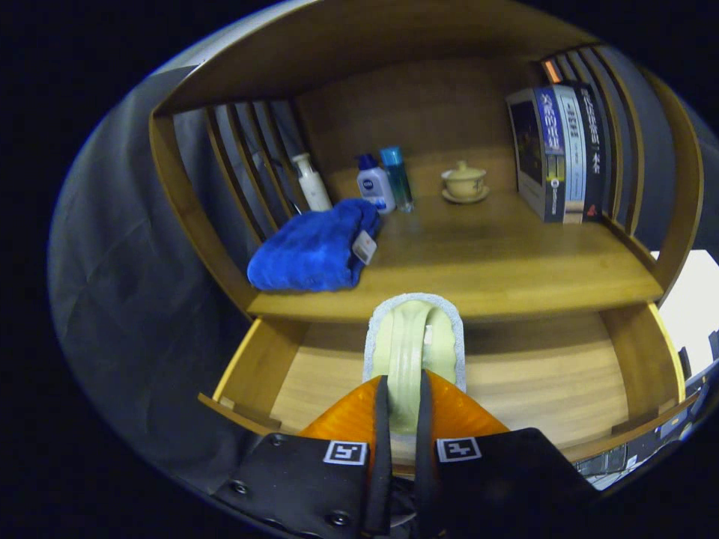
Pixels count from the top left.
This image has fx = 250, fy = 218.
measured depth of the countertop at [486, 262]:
0.256 meters
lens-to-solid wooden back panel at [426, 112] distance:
0.368 meters
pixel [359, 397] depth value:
0.104 meters
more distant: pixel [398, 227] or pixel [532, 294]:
pixel [398, 227]
